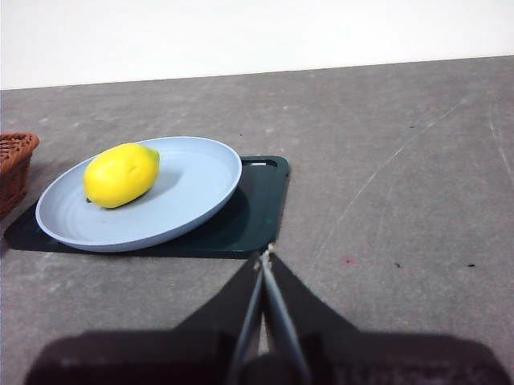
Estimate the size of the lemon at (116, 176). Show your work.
Actual size ≈ 7.7 cm
Opposite edges: (85, 192), (158, 155)
Apparent size = √((158 - 85)² + (192 - 155)²) = 82 px
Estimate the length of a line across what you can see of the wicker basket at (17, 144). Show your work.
Actual size ≈ 7.9 cm
Opposite edges: (19, 132), (19, 201)
Apparent size = 201 - 132 = 69 px
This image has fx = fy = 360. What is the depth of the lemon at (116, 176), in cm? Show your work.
Distance from the camera = focal length · actual size / apparent size = 360 · 7.7 / 82 = 33.8 cm
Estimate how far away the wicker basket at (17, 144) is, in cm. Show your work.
Distance from the camera = focal length · actual size / apparent size = 360 · 7.9 / 69 = 41.2 cm
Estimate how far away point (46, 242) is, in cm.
34.1
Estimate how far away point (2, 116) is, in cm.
67.7
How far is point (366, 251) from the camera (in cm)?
29.4
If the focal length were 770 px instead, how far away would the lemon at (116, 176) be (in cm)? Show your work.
Distance from the camera = focal length · actual size / apparent size = 770 · 7.7 / 82 = 72.3 cm
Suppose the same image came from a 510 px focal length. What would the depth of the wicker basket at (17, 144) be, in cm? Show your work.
Distance from the camera = focal length · actual size / apparent size = 510 · 7.9 / 69 = 58.4 cm
